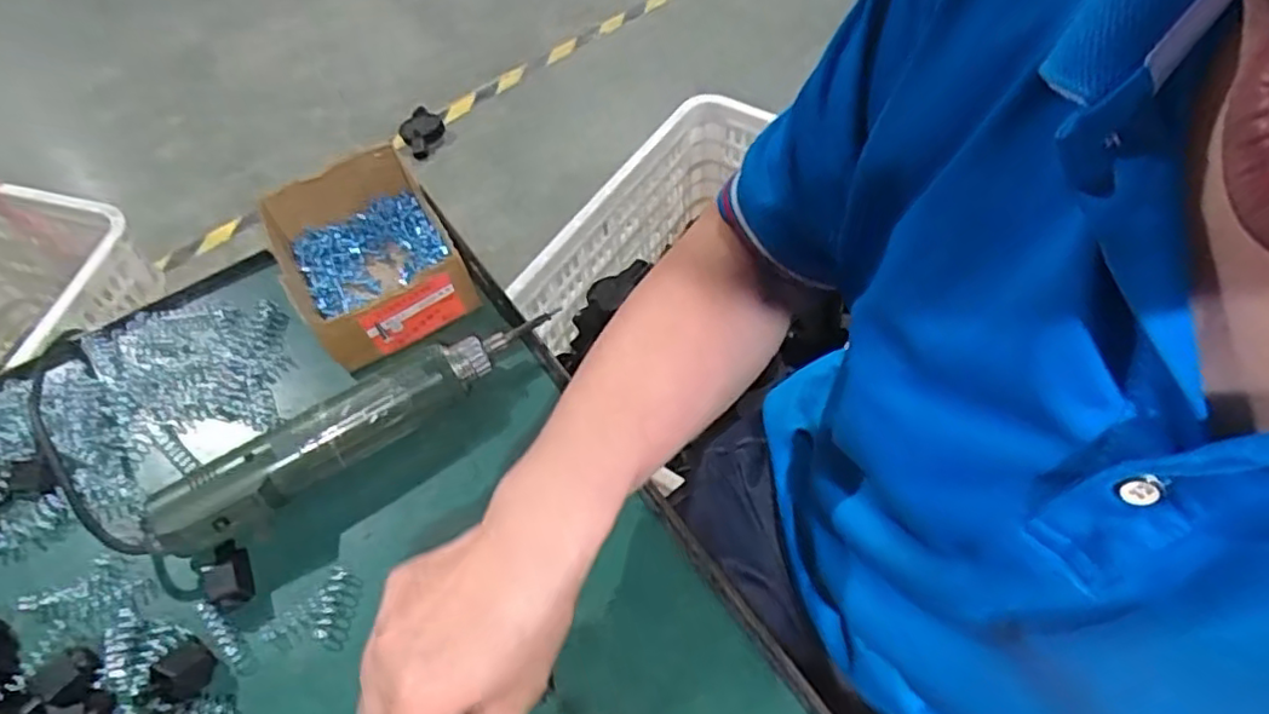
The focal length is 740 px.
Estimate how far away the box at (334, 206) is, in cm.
51.0
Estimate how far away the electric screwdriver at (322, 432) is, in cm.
44.7
